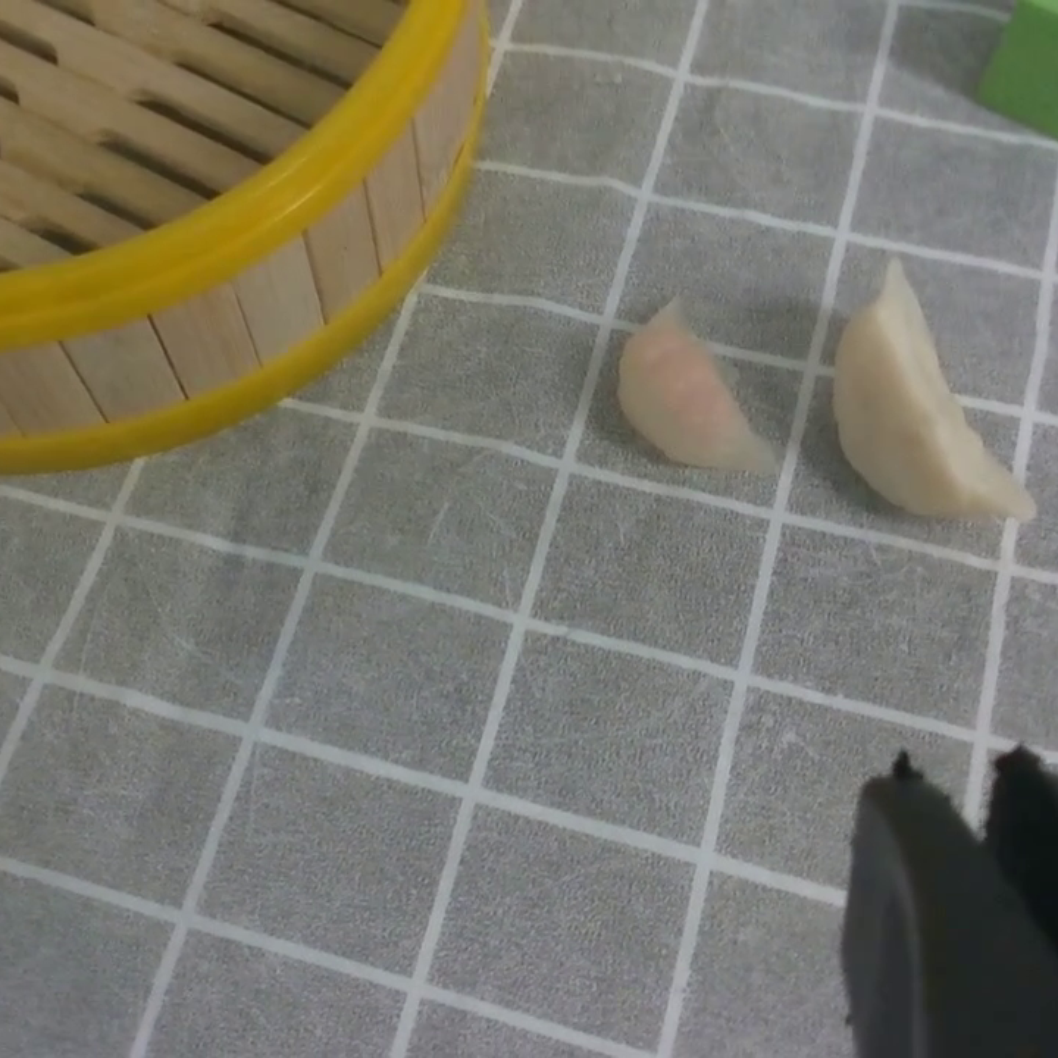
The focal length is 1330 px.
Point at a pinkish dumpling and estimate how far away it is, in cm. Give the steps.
Position in the image: (682, 413)
Edges: (635, 333), (723, 469)
Apparent size = √((723 − 635)² + (469 − 333)²) = 162 px
Physical size ≈ 3.7 cm
Distance from the camera = focal length × physical size / apparent size = 1330 × 3.7 / 162 = 30.4 cm
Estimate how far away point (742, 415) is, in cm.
30.1
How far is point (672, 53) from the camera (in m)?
0.36
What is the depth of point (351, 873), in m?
0.27
